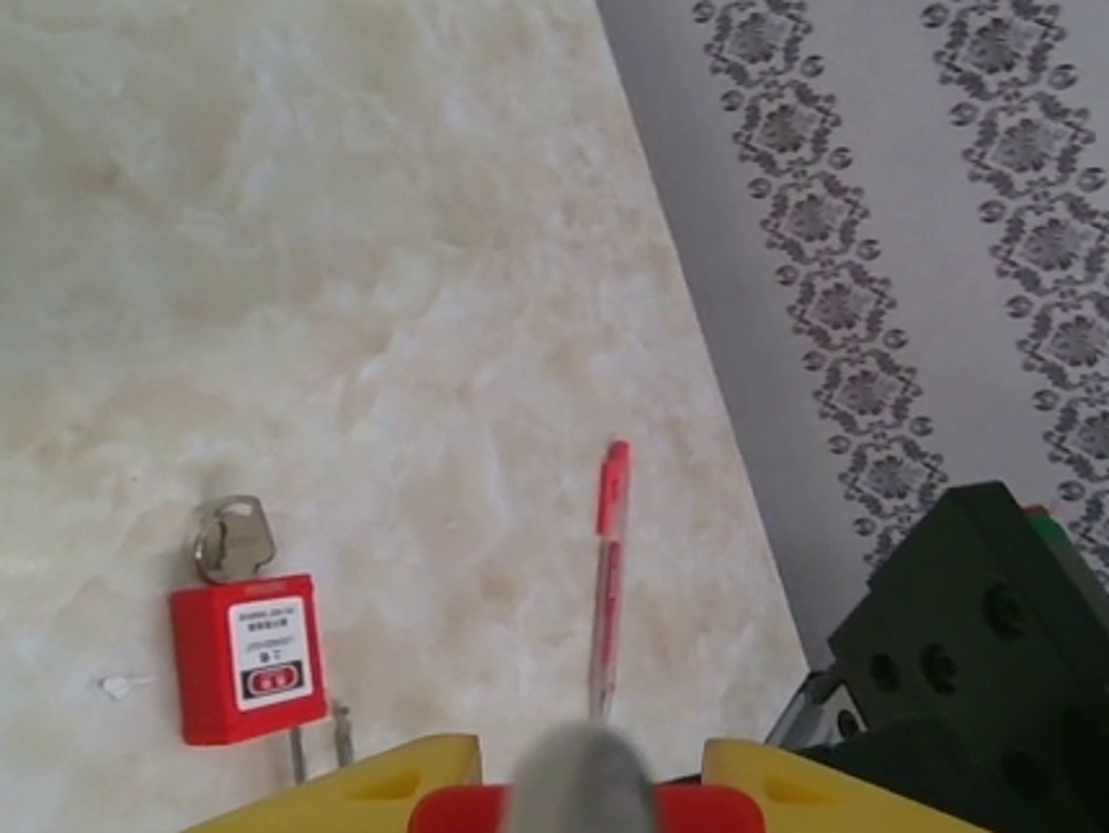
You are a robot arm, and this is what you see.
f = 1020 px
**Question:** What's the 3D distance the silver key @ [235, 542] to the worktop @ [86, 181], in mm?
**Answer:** The distance of the silver key @ [235, 542] from the worktop @ [86, 181] is about 119 mm.

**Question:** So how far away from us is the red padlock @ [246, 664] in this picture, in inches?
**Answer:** The distance between the lens and the red padlock @ [246, 664] is 11.5 in.

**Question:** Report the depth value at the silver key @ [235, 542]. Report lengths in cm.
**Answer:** From the viewpoint of this photo, the silver key @ [235, 542] is 30.9 cm away.

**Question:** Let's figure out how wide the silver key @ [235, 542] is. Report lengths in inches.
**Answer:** The true width of the silver key @ [235, 542] is 1.0 in.

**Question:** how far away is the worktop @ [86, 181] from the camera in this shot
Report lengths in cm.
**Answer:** The worktop @ [86, 181] has a depth from the camera of 30.7 cm.

